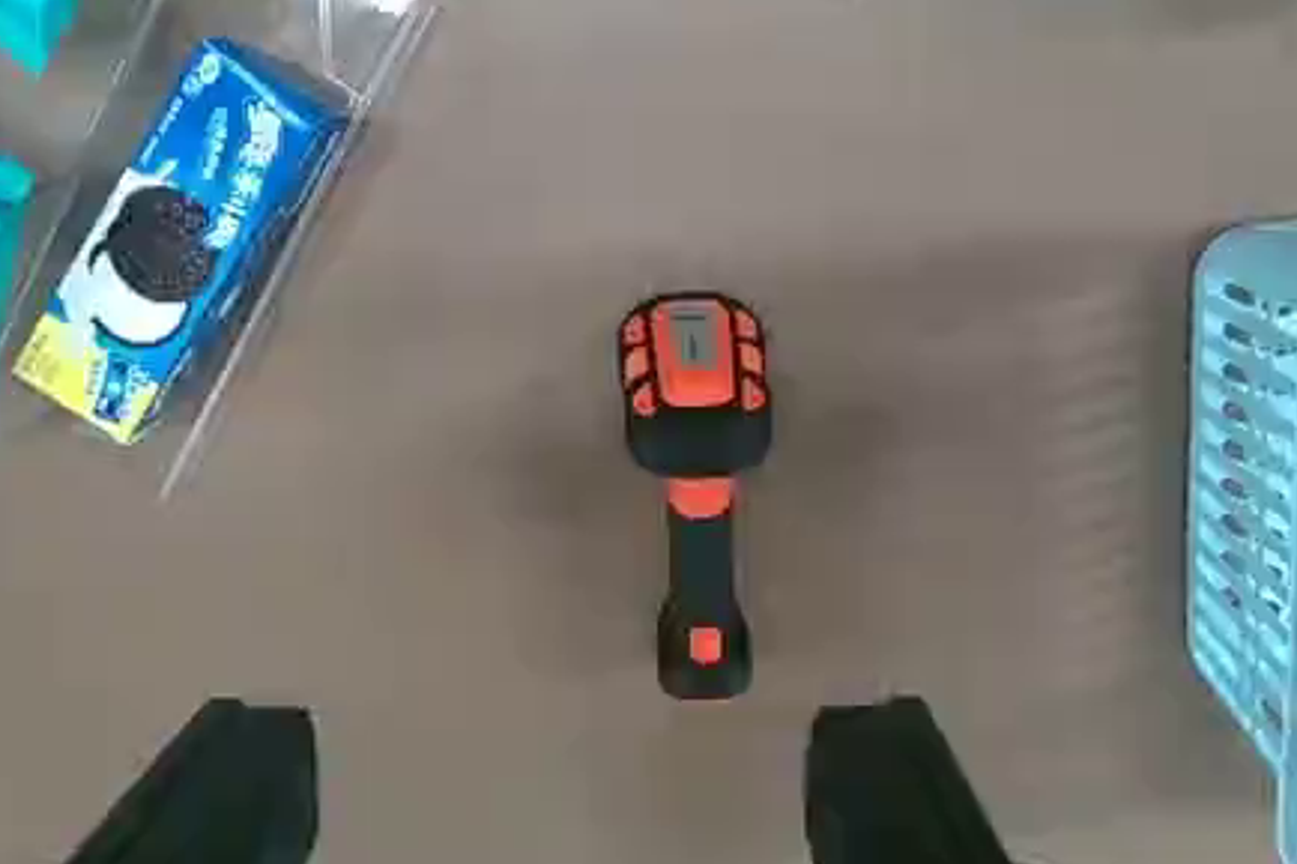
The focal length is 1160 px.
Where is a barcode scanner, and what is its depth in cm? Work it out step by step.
Pixel: (694, 470)
Endpoints: (687, 295), (720, 697)
Span in the image = √((720 − 687)² + (697 − 295)²) = 403 px
Real span ≈ 20.2 cm
Distance from the camera = focal length × real span / span in the image = 1160 × 20.2 / 403 = 58.1 cm
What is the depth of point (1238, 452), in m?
0.553
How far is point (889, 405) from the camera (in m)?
0.615
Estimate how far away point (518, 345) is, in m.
0.605
